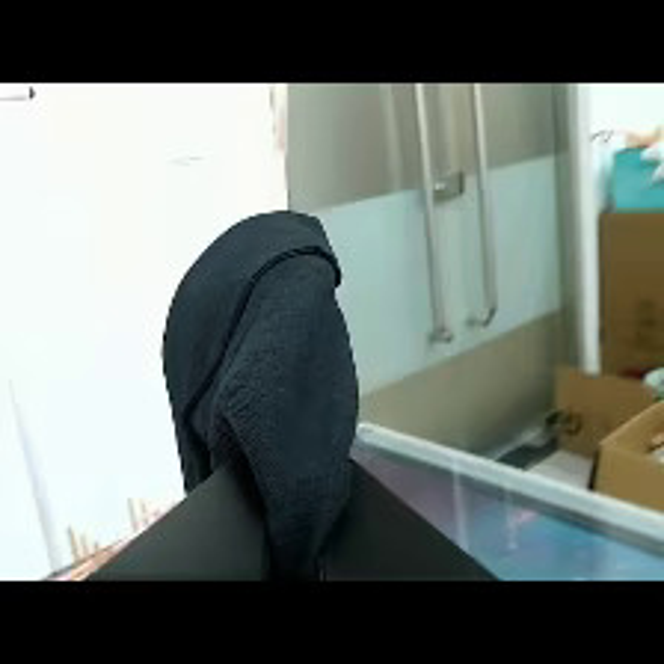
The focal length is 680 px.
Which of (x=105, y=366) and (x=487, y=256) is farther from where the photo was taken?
(x=487, y=256)

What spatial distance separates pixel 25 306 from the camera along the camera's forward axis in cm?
111.9

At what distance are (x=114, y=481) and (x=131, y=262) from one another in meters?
0.41

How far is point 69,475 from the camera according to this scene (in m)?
1.22

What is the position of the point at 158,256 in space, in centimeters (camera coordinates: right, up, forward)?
(-23.5, 20.4, 123.0)

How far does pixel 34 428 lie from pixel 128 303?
270 mm

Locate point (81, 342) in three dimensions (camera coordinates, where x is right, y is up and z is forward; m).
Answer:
(-0.359, 0.046, 1.180)

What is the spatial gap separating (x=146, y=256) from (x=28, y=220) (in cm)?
20.8

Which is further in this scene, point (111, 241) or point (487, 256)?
point (487, 256)

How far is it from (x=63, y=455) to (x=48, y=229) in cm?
39.2

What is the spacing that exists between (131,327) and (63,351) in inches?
4.99

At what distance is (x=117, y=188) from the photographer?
1.17m

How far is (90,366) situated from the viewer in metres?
1.20

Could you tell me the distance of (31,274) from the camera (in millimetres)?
1113

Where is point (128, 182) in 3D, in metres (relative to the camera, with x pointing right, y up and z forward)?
(-0.276, 0.323, 1.177)

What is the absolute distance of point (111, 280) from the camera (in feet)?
3.90

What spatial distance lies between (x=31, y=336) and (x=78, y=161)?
300mm

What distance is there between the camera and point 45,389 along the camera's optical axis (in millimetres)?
1164

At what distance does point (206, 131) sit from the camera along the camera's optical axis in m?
1.25

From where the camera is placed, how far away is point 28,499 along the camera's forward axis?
118.5 centimetres
